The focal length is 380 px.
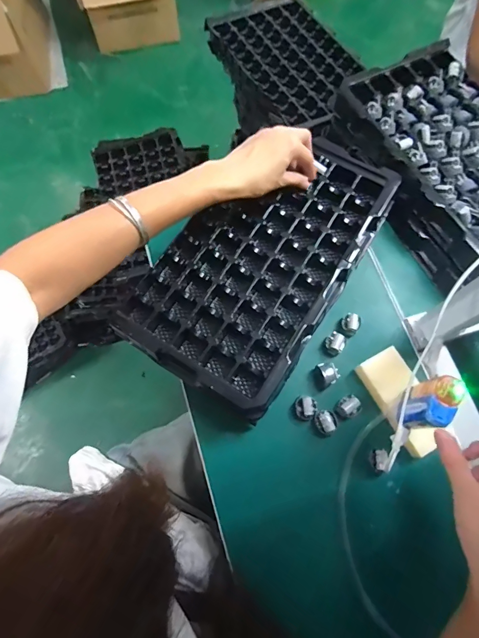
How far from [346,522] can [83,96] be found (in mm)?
1868

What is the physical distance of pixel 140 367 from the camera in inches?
47.68

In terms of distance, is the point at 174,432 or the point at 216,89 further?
the point at 216,89

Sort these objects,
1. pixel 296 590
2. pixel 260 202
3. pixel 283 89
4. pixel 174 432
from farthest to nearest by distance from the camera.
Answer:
pixel 283 89
pixel 174 432
pixel 260 202
pixel 296 590

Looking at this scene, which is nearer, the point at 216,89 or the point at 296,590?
the point at 296,590

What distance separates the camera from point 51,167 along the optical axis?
1754 millimetres

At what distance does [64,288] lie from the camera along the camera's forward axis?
341 mm

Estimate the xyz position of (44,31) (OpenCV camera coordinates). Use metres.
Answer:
(-0.827, -1.216, 1.603)

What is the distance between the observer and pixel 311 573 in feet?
1.313

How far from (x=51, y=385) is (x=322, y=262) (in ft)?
3.328

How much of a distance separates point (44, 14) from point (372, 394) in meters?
2.031

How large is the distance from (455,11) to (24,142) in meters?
1.642

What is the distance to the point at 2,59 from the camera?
1.401m

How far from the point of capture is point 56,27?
5.434 ft

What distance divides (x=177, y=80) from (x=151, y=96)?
144 millimetres

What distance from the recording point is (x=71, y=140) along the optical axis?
172.6 cm

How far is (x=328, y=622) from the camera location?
0.374 meters

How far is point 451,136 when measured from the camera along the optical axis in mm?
525

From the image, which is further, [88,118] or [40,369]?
[88,118]

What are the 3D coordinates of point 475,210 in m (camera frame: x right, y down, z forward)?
(0.302, -0.140, 0.486)

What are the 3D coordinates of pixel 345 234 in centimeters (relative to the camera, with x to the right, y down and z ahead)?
(13.3, -10.5, 47.3)

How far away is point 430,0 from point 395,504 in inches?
92.27

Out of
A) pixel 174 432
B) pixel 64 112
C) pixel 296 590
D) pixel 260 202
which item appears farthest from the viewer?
pixel 64 112
